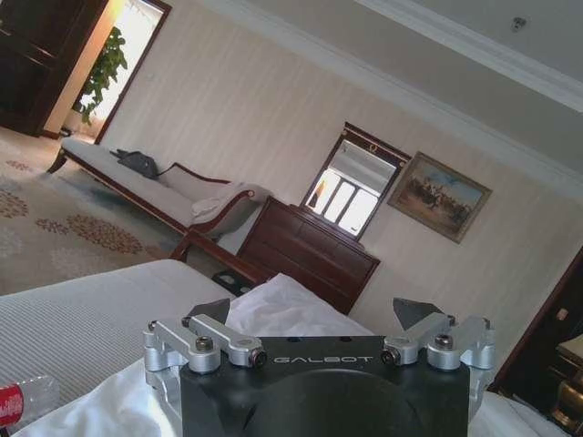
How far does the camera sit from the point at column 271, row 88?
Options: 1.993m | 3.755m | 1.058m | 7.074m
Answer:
3.755m
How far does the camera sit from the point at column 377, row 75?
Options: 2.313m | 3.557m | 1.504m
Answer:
3.557m
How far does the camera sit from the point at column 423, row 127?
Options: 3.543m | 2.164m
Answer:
3.543m
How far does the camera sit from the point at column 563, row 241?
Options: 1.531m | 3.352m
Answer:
3.352m
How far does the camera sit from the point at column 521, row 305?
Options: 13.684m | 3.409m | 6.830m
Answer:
3.409m
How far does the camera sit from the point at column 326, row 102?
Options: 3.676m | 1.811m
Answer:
3.676m
